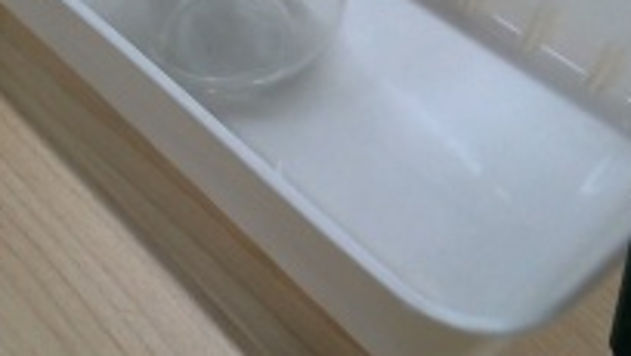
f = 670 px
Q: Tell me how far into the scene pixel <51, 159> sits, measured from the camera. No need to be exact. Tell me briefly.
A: Estimated at 0.20 m.
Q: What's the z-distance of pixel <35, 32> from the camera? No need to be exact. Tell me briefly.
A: 0.21 m or so.
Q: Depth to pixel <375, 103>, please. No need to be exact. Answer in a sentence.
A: The camera is 0.22 m from pixel <375, 103>.
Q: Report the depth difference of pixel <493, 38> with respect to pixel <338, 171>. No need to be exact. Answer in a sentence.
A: It's 0.04 m farther away.
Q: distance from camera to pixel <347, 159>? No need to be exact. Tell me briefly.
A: 0.21 m.
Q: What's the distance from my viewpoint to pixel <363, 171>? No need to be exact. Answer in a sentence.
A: Its depth is about 0.21 m.
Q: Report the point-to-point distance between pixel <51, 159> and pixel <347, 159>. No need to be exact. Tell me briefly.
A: 0.09 m or so.
